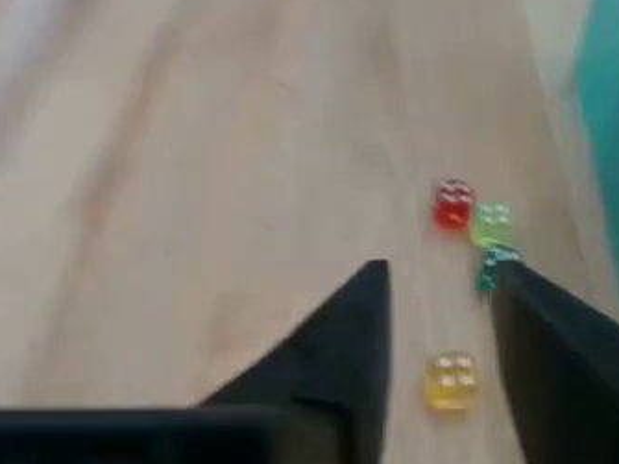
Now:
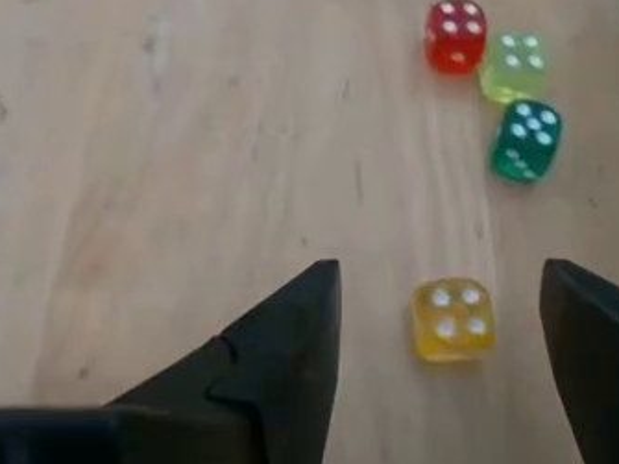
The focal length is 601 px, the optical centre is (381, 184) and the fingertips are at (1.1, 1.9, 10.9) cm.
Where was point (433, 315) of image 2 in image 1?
[439, 373]
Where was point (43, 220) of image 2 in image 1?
[196, 315]
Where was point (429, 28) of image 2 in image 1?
[435, 198]
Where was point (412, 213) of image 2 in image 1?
[424, 312]
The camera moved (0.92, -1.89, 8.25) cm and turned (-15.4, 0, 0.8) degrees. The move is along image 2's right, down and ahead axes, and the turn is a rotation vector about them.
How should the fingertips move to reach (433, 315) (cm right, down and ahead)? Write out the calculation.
Same point in image 1: (439, 373)
Lens distortion: small
Corrected for the turn = (439, 373) rotated by (15.4, 0, -0.8) degrees = (438, 205)
Parallax in y = 205 - 315 = -110 px
Pixels from centre = 205 - 184 = 21 px
Depth = (focal length × move down - pixels from centre × move ahead) / parallax = (601 × (-1.89) - 21 × 8.25) / (-110) = (-1135.89 - 173.25) / (-110) = -1309.14 / (-110) = 11.9 cm
Right of the camera = (x - centre x) × depth / focal length = (433 - 381) × 11.9 / 601 = 1.0 cm
Down from the camera = (y - centre y) × depth / focal length = (315 - 184) × 11.9 / 601 = 2.6 cm
From the fingertips = (right, down, depth) - fingertips = (1.0, 2.6, 11.9) - (1.1, 1.9, 10.9) = (-0.1, 0.7, 1.0) cm
Between the fingers? maybe
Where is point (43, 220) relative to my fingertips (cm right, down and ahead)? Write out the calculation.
Same point in image 1: (196, 315)
Lens distortion: small
Corrected for the turn = (196, 315) rotated by (15.4, 0, -0.8) degrees = (201, 154)
Parallax in x = 201 - 43 = 158 px
Pixels from centre = 201 - 381 = -180 px
Depth = (focal length × move right - pixels from centre × move ahead) / parallax = (601 × 0.92 - (-180) × 8.25) / 158 = (552.92 - (-1485)) / 158 = 2037.92 / 158 = 12.9 cm
Right of the camera = (x - centre x) × depth / focal length = (43 - 381) × 12.9 / 601 = -7.3 cm
Down from the camera = (y - centre y) × depth / focal length = (220 - 184) × 12.9 / 601 = 0.8 cm
From the fingertips = (right, down, depth) - fingertips = (-7.3, 0.8, 12.9) - (1.1, 1.9, 10.9) = (-8.4, -1.1, 2.0) cm
Between the fingers? no
